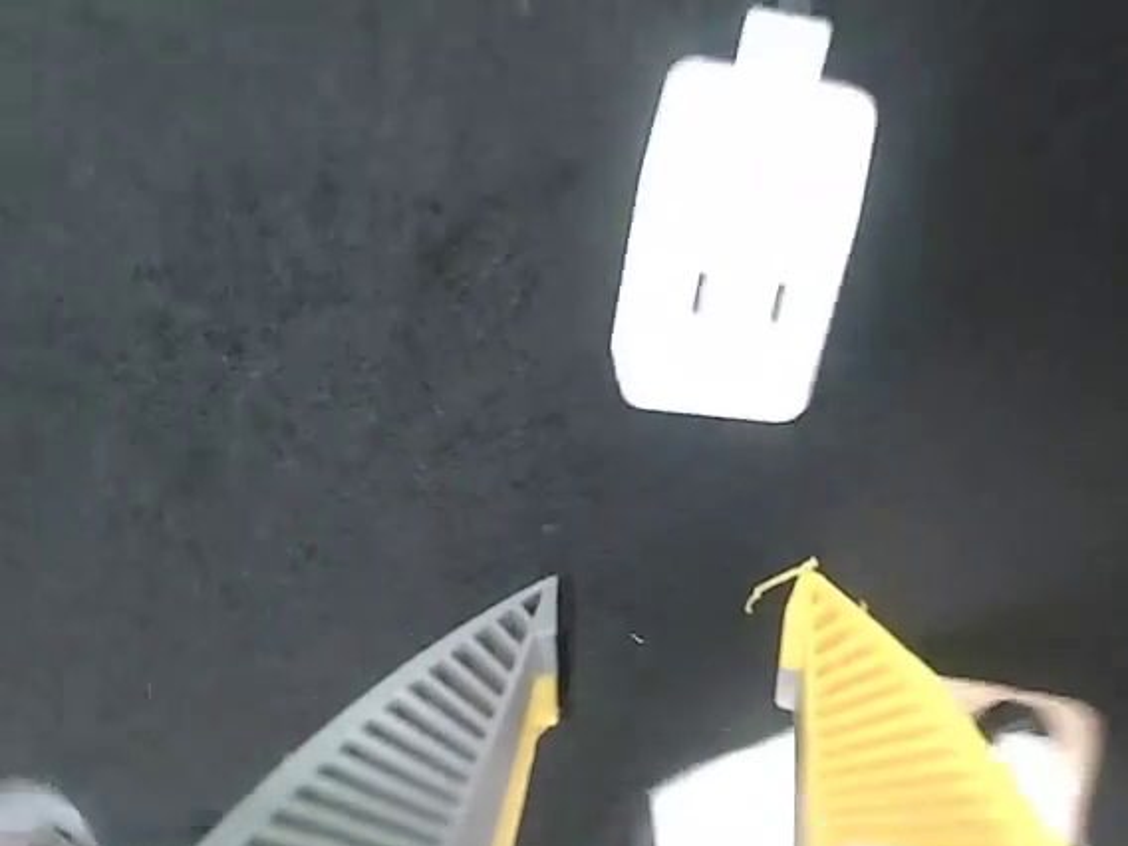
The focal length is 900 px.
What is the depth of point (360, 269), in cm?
14.3
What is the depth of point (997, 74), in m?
0.137
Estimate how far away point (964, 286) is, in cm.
15.6
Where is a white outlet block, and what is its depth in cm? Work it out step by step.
Position in the image: (761, 147)
Edge pixels: (636, 195), (852, 238)
Span in pixels = √((852 − 636)² + (238 − 195)²) = 220 px
Physical span ≈ 3.7 cm
Depth = focal length × physical span ÷ span in pixels = 900 × 3.7 ÷ 220 = 15.1 cm
